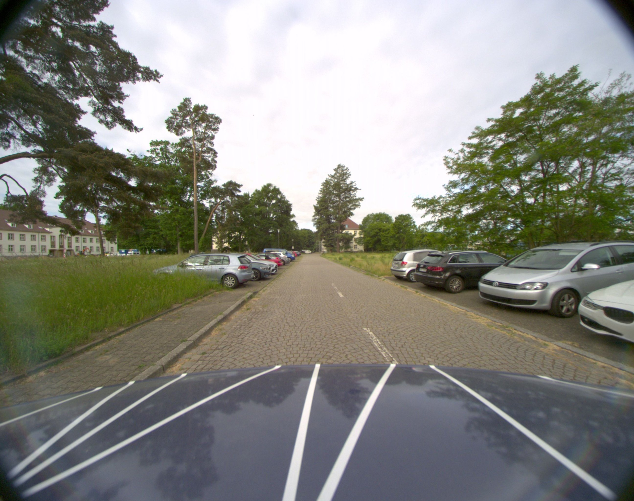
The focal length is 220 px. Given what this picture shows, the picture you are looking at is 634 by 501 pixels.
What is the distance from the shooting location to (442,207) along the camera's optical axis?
14.0m

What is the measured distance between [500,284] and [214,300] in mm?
8114

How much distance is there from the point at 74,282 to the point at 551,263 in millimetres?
11876

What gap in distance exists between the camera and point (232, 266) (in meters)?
9.20

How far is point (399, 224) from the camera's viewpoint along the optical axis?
6143 cm

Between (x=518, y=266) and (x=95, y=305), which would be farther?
(x=518, y=266)

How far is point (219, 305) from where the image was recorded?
659 cm

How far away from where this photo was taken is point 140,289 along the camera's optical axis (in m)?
5.28

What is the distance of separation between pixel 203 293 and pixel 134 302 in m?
2.36

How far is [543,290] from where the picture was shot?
487 cm

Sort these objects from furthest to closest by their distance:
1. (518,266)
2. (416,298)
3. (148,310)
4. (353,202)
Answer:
1. (353,202)
2. (416,298)
3. (518,266)
4. (148,310)

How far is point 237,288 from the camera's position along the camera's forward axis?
33.3ft

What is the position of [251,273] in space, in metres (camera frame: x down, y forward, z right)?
(0.94, 10.15, -3.04)

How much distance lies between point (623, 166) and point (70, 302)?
72.2 feet

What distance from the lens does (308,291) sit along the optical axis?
29.5ft

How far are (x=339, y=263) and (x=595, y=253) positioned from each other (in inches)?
859

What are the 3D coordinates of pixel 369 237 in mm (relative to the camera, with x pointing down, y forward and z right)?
(-5527, 77979, 17939)

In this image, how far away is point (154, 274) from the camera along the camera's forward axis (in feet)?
21.5

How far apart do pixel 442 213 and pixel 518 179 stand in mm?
4115

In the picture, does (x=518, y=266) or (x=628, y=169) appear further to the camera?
(x=628, y=169)

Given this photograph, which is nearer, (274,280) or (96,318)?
(96,318)

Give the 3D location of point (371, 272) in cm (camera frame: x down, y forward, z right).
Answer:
(133, 1490, 356)

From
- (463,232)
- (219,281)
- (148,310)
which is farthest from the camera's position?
(463,232)
